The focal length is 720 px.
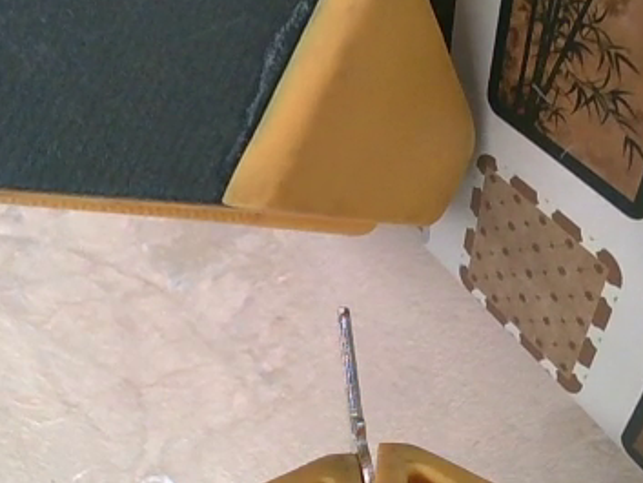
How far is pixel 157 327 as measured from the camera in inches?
9.38

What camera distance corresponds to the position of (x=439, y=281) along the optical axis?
0.698ft

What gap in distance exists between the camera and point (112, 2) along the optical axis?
0.068 metres

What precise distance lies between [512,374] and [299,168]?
13.5cm

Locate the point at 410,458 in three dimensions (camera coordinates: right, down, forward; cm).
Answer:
(1.1, 2.7, 8.8)

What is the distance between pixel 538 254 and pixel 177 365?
15.5 cm

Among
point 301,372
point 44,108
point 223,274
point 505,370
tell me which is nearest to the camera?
point 44,108

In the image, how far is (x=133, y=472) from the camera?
217 millimetres

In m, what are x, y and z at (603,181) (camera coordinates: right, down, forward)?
(0.032, -0.007, 0.080)

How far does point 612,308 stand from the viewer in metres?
0.088

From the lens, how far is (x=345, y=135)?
0.080 meters

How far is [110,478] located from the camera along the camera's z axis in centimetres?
21.8

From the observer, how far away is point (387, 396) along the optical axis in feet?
0.661

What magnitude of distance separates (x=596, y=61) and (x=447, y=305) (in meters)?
0.140

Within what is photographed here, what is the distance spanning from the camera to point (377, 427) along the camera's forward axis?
19.8 centimetres

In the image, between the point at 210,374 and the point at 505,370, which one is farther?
the point at 210,374

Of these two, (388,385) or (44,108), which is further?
(388,385)

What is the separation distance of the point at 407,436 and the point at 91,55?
0.496ft

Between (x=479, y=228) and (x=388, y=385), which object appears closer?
(x=479, y=228)

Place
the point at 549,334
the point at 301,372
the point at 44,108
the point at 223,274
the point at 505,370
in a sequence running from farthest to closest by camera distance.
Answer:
the point at 223,274
the point at 301,372
the point at 505,370
the point at 549,334
the point at 44,108

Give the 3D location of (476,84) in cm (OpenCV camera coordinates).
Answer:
(2.1, -2.1, 9.6)

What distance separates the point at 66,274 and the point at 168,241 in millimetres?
40

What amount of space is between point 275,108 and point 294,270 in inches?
6.28
